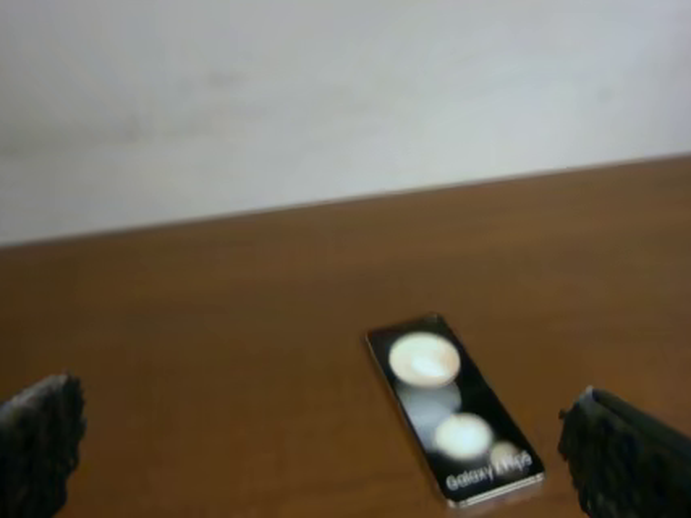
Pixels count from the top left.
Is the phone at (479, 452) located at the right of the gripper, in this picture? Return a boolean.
True

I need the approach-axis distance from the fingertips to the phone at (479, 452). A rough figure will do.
0.18 metres.

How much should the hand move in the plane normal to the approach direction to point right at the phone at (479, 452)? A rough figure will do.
Right 0.10 metres, then down 0.22 metres.

